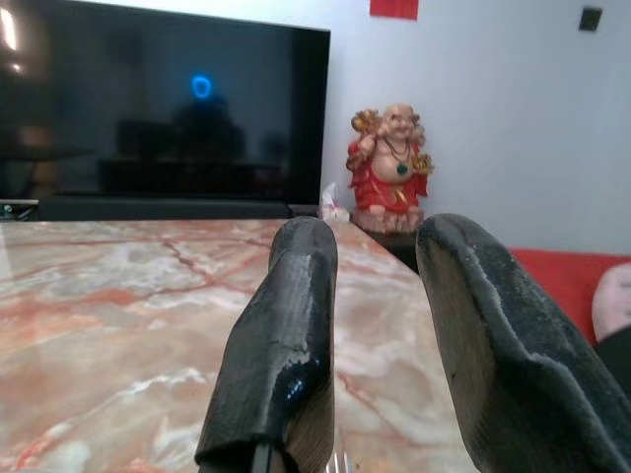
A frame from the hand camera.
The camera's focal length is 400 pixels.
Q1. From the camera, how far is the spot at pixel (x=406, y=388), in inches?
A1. The depth is 13 inches.

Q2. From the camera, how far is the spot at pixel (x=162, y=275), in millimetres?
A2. 547 millimetres, roughly.

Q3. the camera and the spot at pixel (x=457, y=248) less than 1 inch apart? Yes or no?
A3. No.

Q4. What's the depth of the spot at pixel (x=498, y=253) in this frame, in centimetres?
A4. Estimated at 7 centimetres.

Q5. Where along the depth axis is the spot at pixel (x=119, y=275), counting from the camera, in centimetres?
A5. 54 centimetres or so.

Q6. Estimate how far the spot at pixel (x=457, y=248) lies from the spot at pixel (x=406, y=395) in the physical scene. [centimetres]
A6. Estimated: 29 centimetres.

